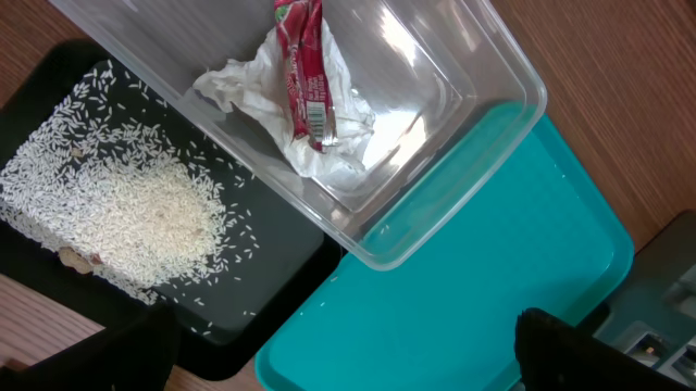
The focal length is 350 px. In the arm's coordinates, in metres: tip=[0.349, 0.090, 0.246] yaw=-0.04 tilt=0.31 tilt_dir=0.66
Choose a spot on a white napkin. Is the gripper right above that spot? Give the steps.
White napkin: pixel (245, 86)
Going straight down, the gripper lands at: (288, 170)
Offset right in the picture ≈ -0.031 m
Offset up in the picture ≈ 0.069 m
Picture right, in the arm's axes = (cos(yaw), sin(yaw)) = (cos(-0.04), sin(-0.04)) = (0.999, -0.040)
Picture up, in the arm's axes = (-sin(yaw), cos(yaw)) = (0.040, 0.999)
Move = offset right × picture right + offset up × picture up = -0.031 × (0.999, -0.040) + 0.069 × (0.040, 0.999) = (-0.028, 0.070) m
Goal = tip + move = (0.349, 0.090) + (-0.028, 0.070) = (0.321, 0.160) m
Length of the move = √((-0.028)² + 0.070²) = 0.075 m
Lined up (within 0.02 m)? 0.075 ≥ 0.02, so no
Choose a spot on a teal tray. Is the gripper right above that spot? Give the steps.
Teal tray: pixel (407, 327)
Going straight down, the gripper lands at: (288, 170)
Offset right in the picture ≈ 0.132 m
Offset up in the picture ≈ -0.196 m
Picture right, in the arm's axes = (cos(yaw), sin(yaw)) = (cos(-0.04), sin(-0.04)) = (0.999, -0.040)
Picture up, in the arm's axes = (-sin(yaw), cos(yaw)) = (0.040, 0.999)
Move = offset right × picture right + offset up × picture up = 0.132 × (0.999, -0.040) + (-0.196) × (0.040, 0.999) = (0.124, -0.201) m
Goal = tip + move = (0.349, 0.090) + (0.124, -0.201) = (0.473, -0.111) m
Length of the move = √(0.124² + (-0.201)²) = 0.236 m
Lined up (within 0.02 m)? 0.236 ≥ 0.02, so no
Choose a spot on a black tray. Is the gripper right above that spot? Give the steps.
Black tray: pixel (213, 354)
Going straight down, the gripper lands at: (288, 170)
Offset right in the picture ≈ -0.081 m
Offset up in the picture ≈ -0.192 m
Picture right, in the arm's axes = (cos(yaw), sin(yaw)) = (cos(-0.04), sin(-0.04)) = (0.999, -0.040)
Picture up, in the arm's axes = (-sin(yaw), cos(yaw)) = (0.040, 0.999)
Move = offset right × picture right + offset up × picture up = -0.081 × (0.999, -0.040) + (-0.192) × (0.040, 0.999) = (-0.089, -0.189) m
Goal = tip + move = (0.349, 0.090) + (-0.089, -0.189) = (0.260, -0.099) m
Length of the move = √((-0.089)² + (-0.189)²) = 0.209 m
Lined up (within 0.02 m)? 0.209 ≥ 0.02, so no
